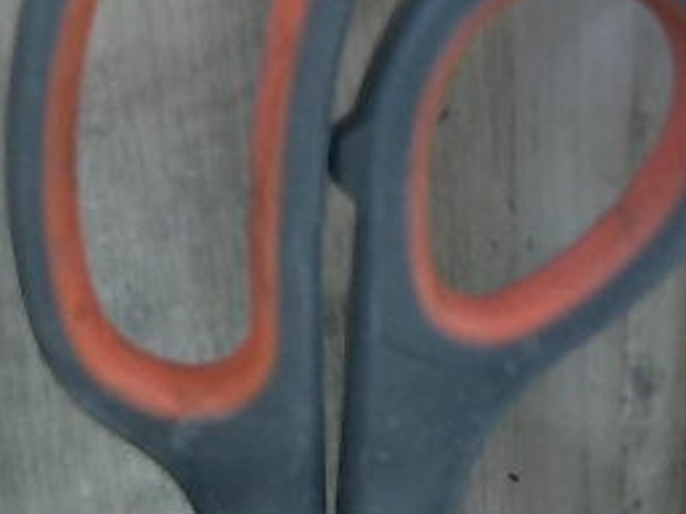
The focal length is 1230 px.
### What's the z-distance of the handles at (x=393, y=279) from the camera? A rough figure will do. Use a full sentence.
From the lens, the handles at (x=393, y=279) is about 14 cm away.

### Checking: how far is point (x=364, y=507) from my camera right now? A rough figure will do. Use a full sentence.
Looking through the camera, point (x=364, y=507) is about 14 cm away.

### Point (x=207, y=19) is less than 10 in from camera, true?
yep

